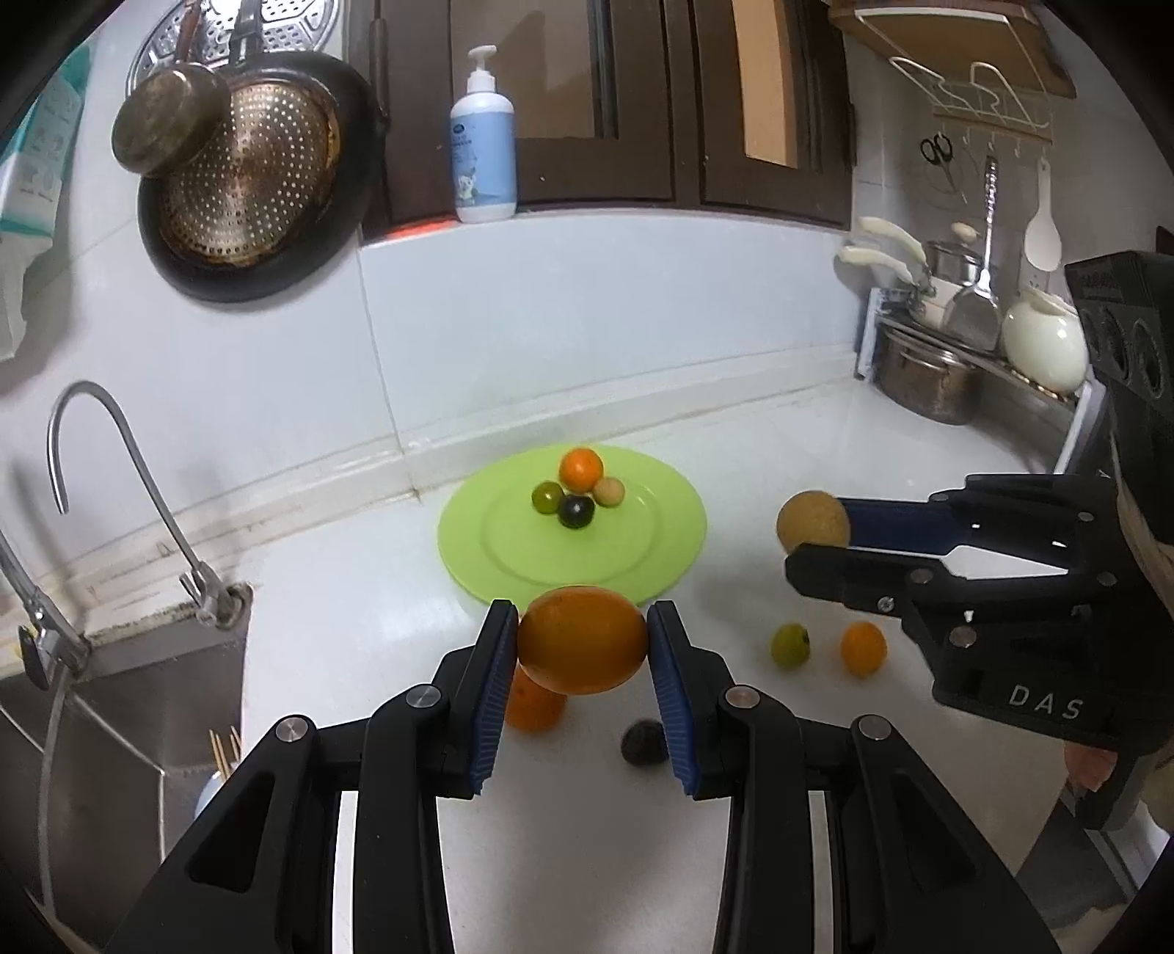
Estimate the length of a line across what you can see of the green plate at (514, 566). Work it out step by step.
Actual size ≈ 21.7 cm
Opposite edges: (437, 531), (707, 520)
Size in pixels = √((707 - 437)² + (531 - 520)²) = 270 px
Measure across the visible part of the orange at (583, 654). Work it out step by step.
Actual size ≈ 2.9 cm
Opposite edges: (583, 585), (583, 695)
Size in pixels = 695 - 585 = 110 px
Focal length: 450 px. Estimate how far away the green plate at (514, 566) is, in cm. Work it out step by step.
Distance = focal length · actual size / size in pixels = 450 · 21.7 / 270 = 36.2 cm
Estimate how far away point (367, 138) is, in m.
0.237
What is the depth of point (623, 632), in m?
0.111
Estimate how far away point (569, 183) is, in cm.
40.1
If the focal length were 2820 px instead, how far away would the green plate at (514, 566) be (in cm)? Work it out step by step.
Distance = focal length · actual size / size in pixels = 2820 · 21.7 / 270 = 226.6 cm
